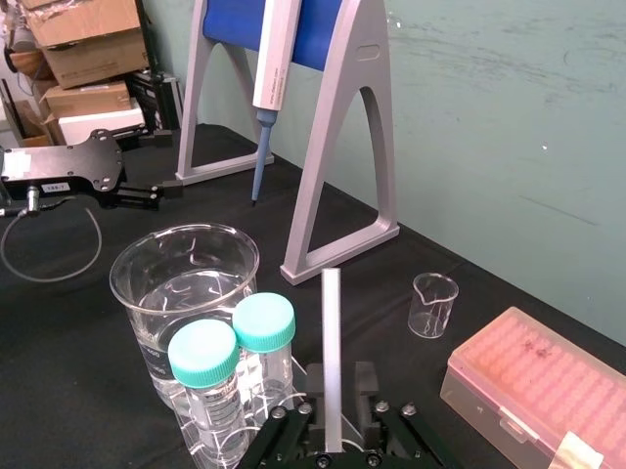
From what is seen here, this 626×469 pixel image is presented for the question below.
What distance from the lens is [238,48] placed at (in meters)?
0.532

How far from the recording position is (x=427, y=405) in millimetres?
302

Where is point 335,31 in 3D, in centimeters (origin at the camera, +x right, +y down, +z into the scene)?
(1.6, -17.1, 31.3)

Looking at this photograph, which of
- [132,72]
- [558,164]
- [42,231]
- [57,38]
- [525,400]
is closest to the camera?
[525,400]

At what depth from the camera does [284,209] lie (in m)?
0.538

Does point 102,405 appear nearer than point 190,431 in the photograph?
No

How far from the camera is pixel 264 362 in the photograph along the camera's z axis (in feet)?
0.692

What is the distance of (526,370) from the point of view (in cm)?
27.0

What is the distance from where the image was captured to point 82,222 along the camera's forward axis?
50.4 centimetres

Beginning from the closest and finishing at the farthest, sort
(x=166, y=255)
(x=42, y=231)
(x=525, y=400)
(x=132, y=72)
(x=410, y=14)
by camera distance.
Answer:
(x=525, y=400)
(x=166, y=255)
(x=42, y=231)
(x=410, y=14)
(x=132, y=72)

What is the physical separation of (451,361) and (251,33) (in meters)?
0.386

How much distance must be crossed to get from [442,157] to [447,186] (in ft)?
0.186

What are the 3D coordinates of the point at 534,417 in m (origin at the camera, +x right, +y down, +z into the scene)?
(0.136, 0.111, 0.238)

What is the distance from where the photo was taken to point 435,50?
667 mm

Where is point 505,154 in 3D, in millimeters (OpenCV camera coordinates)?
(314, -144, 639)

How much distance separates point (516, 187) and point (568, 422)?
0.488 m

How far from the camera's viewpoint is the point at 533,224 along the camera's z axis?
646 millimetres

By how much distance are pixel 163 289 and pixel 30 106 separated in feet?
7.587

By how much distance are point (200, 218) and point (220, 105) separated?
40.61 inches

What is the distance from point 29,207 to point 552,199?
682mm

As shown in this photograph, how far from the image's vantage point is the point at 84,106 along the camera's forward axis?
148.9 centimetres

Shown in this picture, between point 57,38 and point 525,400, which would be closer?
point 525,400
